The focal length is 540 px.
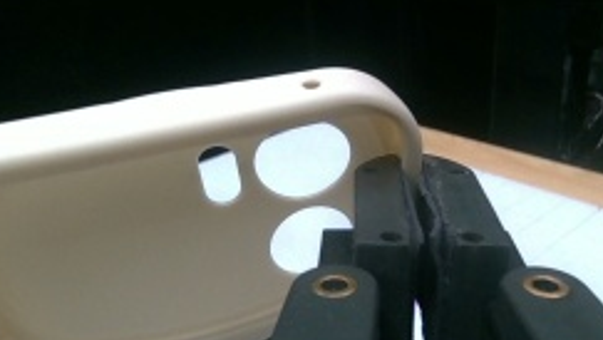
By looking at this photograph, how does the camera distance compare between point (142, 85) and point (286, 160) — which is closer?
point (286, 160)

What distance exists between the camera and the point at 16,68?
1101 millimetres

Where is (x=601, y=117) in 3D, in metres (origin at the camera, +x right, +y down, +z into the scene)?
(1.079, -0.189, 1.828)

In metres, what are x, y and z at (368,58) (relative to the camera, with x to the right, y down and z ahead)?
(0.208, -0.340, 1.646)

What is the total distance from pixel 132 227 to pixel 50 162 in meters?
0.029

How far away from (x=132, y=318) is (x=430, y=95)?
160.7cm

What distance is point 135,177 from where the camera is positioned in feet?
0.371

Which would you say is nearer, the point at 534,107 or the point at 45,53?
the point at 45,53

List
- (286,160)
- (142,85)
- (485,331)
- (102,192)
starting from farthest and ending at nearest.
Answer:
(142,85), (286,160), (102,192), (485,331)

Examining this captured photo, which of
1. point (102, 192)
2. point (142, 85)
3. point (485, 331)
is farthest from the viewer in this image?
point (142, 85)

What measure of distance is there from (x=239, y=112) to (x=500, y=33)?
1.490 metres

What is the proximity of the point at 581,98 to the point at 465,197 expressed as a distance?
200.0 cm

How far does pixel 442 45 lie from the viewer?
5.119 feet

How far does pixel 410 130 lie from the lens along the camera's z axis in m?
0.107

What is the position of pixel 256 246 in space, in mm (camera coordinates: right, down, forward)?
(-10, 19, 133)

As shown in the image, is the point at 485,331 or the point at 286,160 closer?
the point at 485,331

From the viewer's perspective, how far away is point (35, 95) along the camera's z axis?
113.4 centimetres

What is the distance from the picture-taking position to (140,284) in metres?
0.128

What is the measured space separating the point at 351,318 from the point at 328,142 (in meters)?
0.589

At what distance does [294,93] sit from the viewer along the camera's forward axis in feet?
0.326

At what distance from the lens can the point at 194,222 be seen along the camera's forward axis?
125mm

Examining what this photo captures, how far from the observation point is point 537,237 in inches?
15.83
